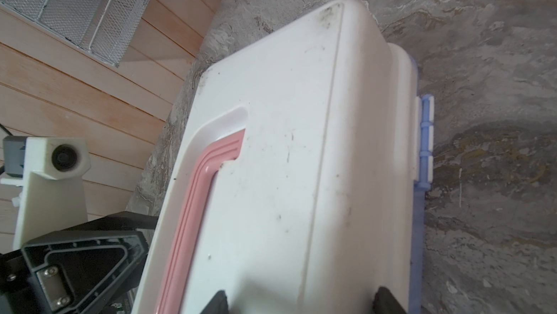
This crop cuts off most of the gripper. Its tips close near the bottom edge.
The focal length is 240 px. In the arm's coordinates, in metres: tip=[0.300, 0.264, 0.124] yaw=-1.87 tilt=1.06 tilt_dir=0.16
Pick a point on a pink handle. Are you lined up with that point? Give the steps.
Pink handle: pixel (221, 150)
Spot straight below the gripper: (293, 303)
Gap right in the image ≈ -0.043 m
Gap up in the image ≈ 0.074 m
Image right, in the arm's axes = (cos(yaw), sin(yaw)) = (cos(-1.87), sin(-1.87)) = (-0.295, -0.956)
Image up, in the arm's axes = (-sin(yaw), cos(yaw)) = (0.956, -0.295)
Move = gap right * image right + gap up * image up = -0.043 * (-0.295, -0.956) + 0.074 * (0.956, -0.295) = (0.083, 0.019) m
Goal = tip + move = (0.300, 0.264) + (0.083, 0.019) = (0.383, 0.283) m
Length of the move = sqrt(0.083^2 + 0.019^2) = 0.085 m
Lined up (within 0.02 m)? 0.085 >= 0.02, so no
